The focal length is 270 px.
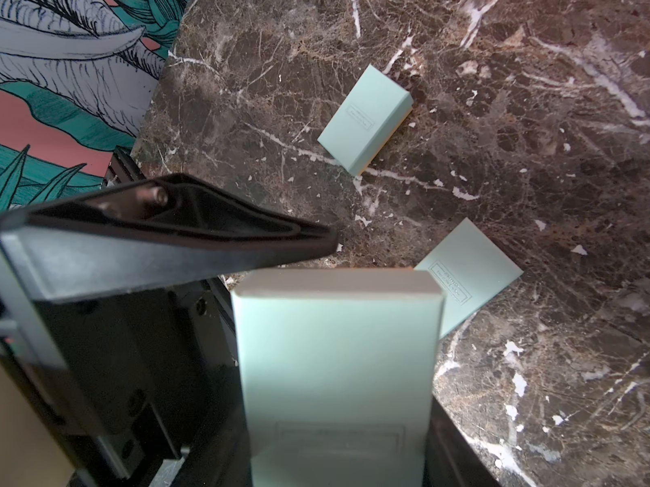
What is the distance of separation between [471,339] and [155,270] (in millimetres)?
227

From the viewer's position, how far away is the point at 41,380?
3.37 inches

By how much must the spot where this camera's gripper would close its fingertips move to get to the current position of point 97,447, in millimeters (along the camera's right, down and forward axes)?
(-86, 17, 6)

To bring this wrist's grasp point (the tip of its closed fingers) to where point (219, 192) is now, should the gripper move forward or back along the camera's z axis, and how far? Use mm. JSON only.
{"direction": "forward", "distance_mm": 21}

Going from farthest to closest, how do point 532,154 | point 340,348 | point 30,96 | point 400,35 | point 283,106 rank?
point 30,96 > point 283,106 > point 400,35 > point 532,154 > point 340,348

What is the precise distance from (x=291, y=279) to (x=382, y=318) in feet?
0.09

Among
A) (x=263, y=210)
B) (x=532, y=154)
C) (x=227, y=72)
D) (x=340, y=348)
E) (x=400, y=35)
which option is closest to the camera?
(x=340, y=348)

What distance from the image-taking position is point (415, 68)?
261 mm

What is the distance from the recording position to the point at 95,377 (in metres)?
0.09

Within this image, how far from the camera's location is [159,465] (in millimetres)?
117

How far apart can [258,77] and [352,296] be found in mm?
390

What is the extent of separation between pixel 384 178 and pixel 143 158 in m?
0.48

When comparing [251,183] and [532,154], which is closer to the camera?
[532,154]

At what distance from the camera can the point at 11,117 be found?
1.520ft

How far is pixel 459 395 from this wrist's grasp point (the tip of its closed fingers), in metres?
0.18

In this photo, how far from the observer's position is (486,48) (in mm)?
230

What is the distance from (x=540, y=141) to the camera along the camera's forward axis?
205 mm

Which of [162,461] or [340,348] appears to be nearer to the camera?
[340,348]

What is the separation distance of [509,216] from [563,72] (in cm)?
10.5

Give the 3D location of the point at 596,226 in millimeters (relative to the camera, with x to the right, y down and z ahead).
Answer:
(187, -11, 183)

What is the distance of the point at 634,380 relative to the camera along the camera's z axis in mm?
167

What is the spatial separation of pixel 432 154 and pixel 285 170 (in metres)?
0.17

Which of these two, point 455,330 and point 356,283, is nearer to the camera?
point 356,283

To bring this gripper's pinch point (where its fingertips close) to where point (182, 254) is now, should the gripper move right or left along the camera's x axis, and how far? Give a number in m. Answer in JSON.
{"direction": "left", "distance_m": 0.042}

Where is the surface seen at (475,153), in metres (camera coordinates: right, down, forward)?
(0.126, -0.070, 0.227)

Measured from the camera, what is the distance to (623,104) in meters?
0.18

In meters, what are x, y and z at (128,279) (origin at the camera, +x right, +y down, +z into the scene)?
(-0.053, 0.009, 0.075)
